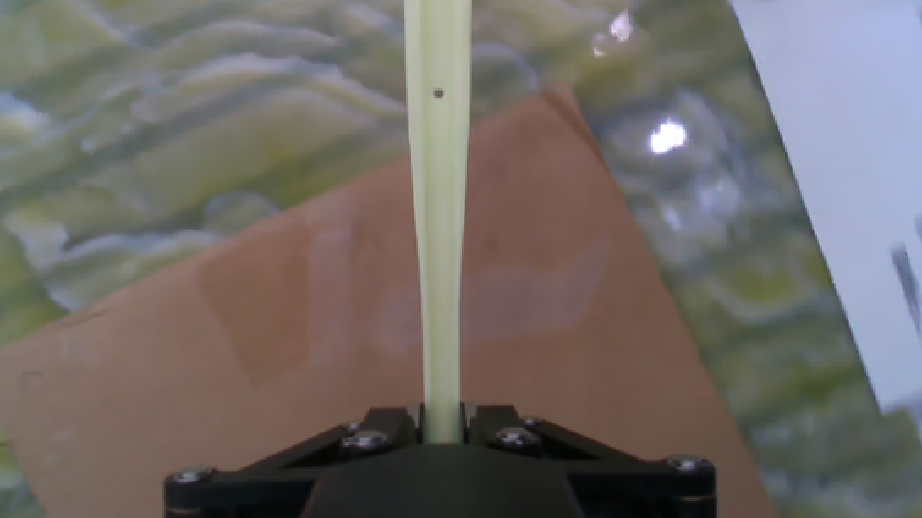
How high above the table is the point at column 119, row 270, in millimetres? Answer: 0
